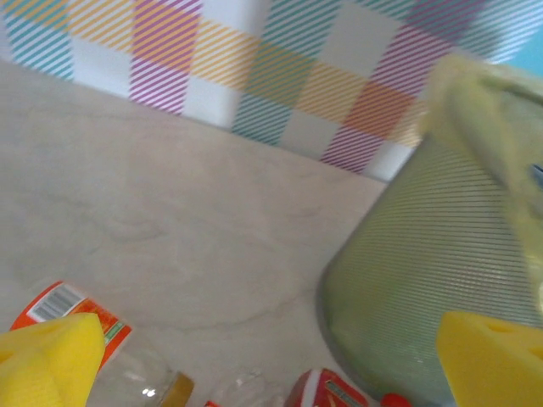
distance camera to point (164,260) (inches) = 15.3
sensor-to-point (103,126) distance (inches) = 19.3
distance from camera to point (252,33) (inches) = 18.4
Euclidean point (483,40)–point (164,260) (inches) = 20.5
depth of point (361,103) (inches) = 21.2
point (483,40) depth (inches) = 18.1
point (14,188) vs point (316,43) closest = point (14,188)
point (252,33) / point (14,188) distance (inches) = 14.2
